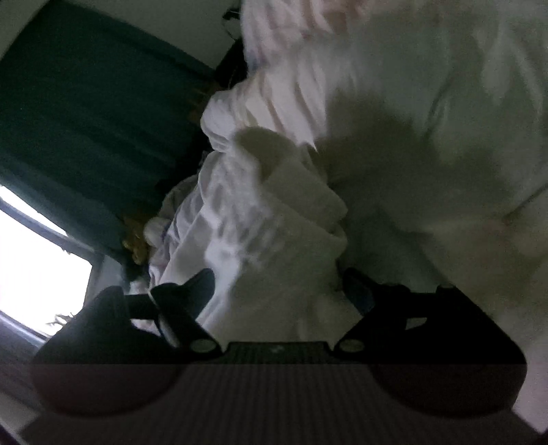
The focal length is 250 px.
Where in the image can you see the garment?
(291, 212)

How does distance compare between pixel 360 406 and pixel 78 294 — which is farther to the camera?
pixel 78 294

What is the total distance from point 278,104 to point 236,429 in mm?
316

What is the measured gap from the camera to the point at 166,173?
1.488 m

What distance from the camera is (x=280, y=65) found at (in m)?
0.279

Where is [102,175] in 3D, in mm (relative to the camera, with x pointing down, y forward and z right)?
(-256, 1255, -1070)

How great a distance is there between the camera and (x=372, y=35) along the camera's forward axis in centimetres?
17.2

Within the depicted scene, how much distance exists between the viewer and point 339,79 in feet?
0.653

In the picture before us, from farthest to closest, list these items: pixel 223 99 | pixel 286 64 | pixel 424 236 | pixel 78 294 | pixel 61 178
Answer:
1. pixel 78 294
2. pixel 61 178
3. pixel 223 99
4. pixel 286 64
5. pixel 424 236

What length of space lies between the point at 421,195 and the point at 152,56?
2079mm

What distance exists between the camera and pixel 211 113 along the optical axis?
1.782ft

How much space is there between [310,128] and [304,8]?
28.0cm

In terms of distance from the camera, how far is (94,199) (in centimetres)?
120.5

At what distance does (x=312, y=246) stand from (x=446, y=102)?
129 mm

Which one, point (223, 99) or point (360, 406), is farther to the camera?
point (223, 99)

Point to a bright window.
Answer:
[31,260]

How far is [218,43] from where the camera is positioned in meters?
1.499

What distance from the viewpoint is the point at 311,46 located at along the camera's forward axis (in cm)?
23.0

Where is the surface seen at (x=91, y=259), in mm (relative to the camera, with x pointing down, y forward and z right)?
(293, 1446, -1341)
